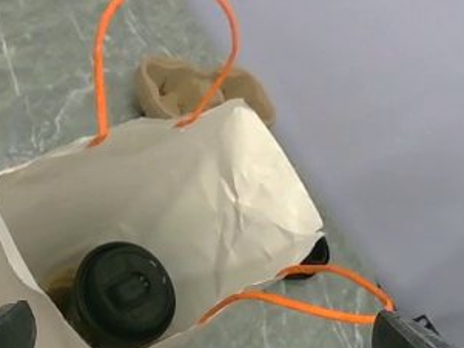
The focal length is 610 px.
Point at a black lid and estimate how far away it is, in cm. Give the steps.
Position in the image: (122, 290)
Edges: (91, 328), (157, 261)
Size in the image = sqrt((157 - 91)^2 + (328 - 261)^2) = 94 px
Real size: about 7.9 cm
Distance = focal length * real size / size in the image = 610 * 7.9 / 94 = 51.3 cm
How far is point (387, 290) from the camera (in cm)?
95.1
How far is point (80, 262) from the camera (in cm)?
51.6
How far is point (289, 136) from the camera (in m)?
0.98
